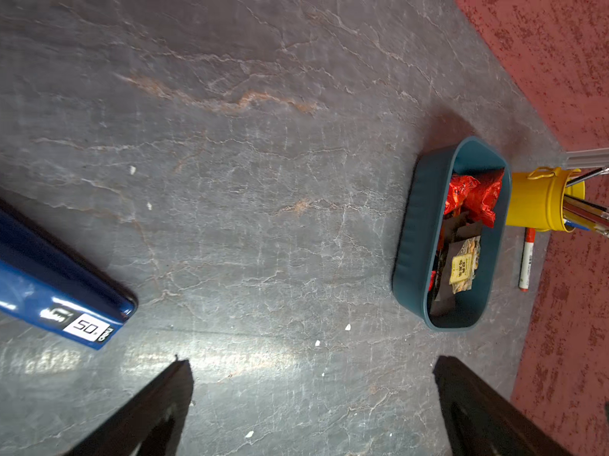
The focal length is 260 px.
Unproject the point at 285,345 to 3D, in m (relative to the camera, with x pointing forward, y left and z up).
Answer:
(0.298, 0.022, -0.127)

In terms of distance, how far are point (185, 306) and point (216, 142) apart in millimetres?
145

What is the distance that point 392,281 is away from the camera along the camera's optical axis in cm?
37.2

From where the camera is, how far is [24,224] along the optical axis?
182 millimetres

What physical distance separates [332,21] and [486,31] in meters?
0.333

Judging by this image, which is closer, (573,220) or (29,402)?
(29,402)

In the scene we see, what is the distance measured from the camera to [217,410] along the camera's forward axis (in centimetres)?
26.8

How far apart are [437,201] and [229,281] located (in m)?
0.256

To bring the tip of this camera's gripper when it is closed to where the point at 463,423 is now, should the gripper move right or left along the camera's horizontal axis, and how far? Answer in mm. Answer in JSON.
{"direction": "right", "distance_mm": 47}

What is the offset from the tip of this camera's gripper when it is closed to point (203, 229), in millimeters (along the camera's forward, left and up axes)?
(147, 98, 48)

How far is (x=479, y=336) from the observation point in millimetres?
518

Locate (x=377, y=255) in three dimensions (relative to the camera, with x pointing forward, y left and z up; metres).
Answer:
(0.352, -0.101, -0.035)

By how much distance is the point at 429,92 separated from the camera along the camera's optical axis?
0.366m

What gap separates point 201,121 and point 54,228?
13.2 centimetres

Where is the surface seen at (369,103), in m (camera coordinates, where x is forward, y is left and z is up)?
(0.317, -0.081, 0.145)

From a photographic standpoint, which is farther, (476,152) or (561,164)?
(561,164)

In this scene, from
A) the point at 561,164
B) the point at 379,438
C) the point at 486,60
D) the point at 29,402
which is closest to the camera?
the point at 29,402

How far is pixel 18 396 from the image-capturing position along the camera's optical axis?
195 mm

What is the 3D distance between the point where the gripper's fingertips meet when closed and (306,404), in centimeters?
27.6

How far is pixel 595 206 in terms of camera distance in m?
0.329

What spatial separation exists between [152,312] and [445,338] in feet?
1.521

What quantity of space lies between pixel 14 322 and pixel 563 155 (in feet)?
3.245

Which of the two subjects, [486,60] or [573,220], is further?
[486,60]

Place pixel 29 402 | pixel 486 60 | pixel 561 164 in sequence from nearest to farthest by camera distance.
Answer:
pixel 29 402 < pixel 486 60 < pixel 561 164

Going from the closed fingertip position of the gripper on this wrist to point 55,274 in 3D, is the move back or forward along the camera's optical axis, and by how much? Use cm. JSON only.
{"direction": "forward", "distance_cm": 7.9}

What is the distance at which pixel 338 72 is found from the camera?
11.48 inches

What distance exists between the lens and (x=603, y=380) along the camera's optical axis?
21.60 inches
